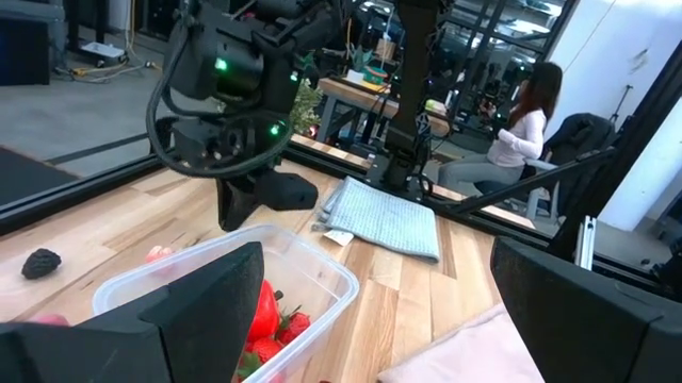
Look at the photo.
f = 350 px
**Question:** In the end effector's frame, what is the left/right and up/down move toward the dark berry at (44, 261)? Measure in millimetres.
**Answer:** It's 280 millimetres left and 105 millimetres down in the gripper's frame.

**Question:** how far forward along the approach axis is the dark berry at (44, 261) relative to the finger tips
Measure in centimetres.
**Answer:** Looks like 16.9 centimetres.

